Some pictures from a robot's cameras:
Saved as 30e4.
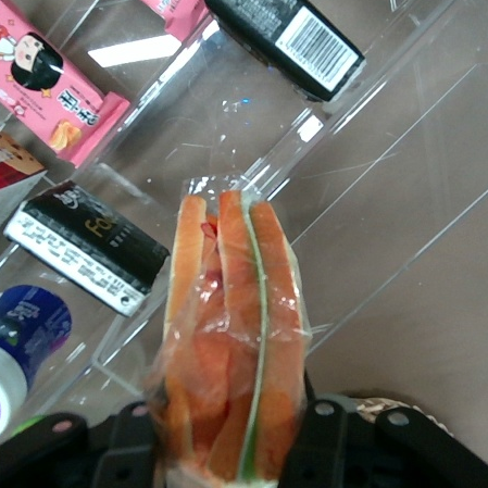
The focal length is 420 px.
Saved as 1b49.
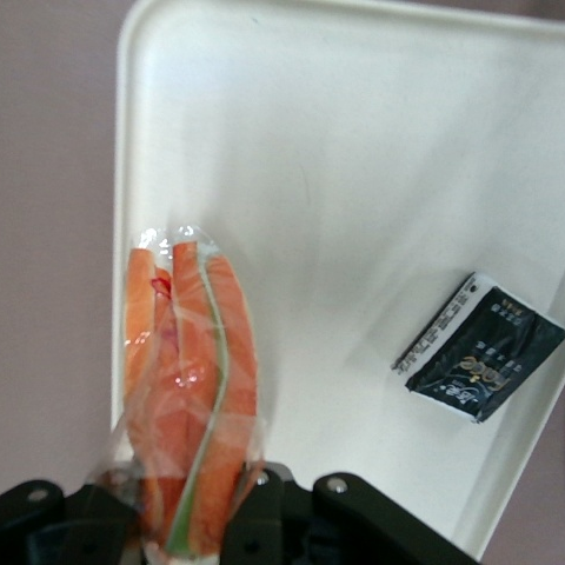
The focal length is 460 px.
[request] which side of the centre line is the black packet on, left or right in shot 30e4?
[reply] Left.
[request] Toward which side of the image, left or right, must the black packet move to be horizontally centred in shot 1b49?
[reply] Left.
